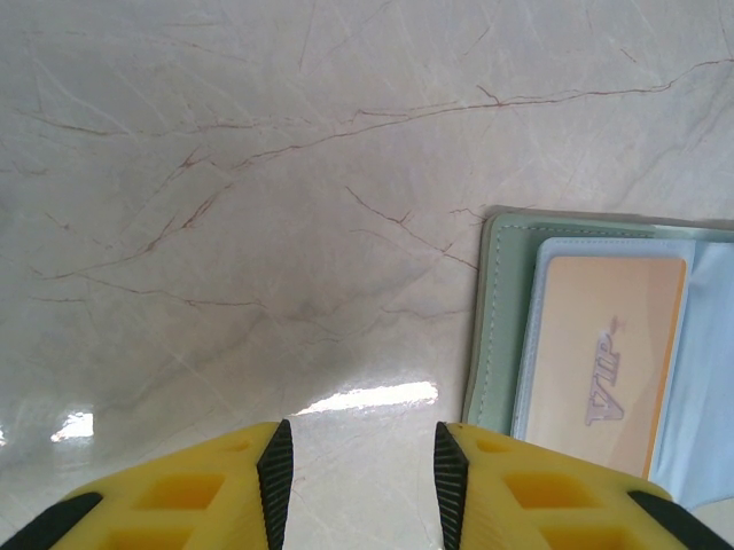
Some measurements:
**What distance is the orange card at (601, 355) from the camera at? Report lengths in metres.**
0.143

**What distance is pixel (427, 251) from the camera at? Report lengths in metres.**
0.114

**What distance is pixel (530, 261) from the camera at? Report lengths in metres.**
0.126

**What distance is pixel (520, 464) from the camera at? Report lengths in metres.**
0.071

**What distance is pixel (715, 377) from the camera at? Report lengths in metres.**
0.165

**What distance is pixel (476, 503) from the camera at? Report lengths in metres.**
0.065

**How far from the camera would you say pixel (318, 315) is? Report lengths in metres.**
0.107

